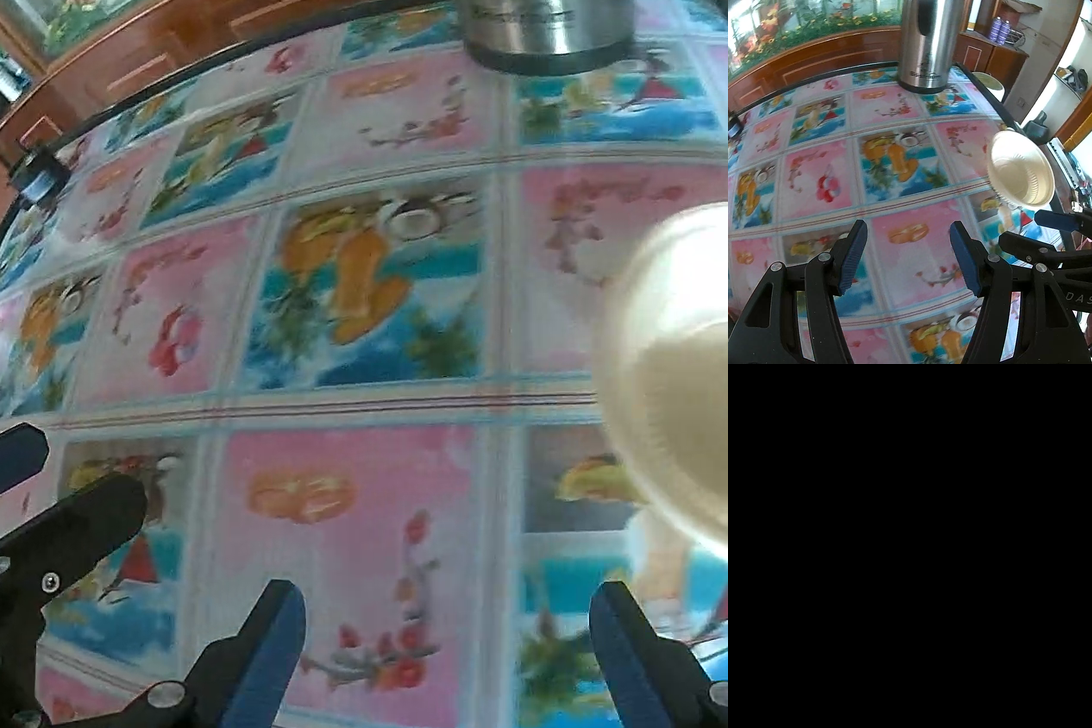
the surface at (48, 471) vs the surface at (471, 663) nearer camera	surface at (471, 663)
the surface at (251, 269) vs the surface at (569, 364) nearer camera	surface at (569, 364)
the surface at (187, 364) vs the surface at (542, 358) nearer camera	surface at (542, 358)
